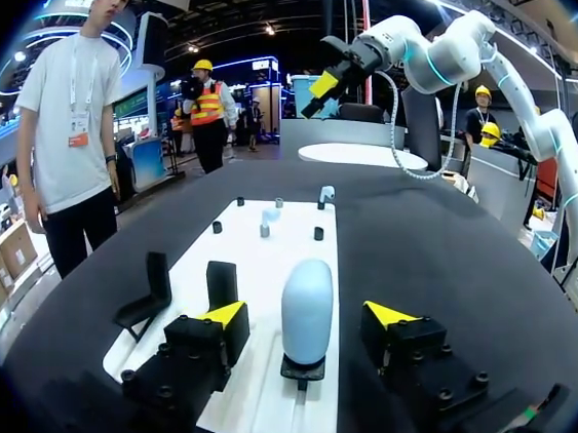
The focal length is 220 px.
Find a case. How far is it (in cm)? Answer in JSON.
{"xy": [307, 291], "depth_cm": 8.6}
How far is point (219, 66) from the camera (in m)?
4.416
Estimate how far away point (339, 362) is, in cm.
10.7
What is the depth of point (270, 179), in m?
0.474
